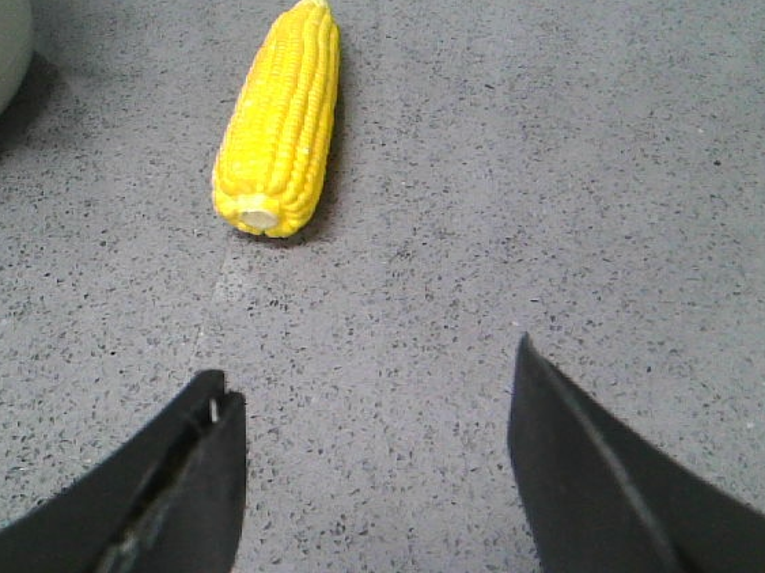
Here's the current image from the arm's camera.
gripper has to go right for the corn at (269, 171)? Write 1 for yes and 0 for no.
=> 0
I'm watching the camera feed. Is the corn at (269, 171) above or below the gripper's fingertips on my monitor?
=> above
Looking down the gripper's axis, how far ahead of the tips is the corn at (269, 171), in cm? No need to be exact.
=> 19 centimeters
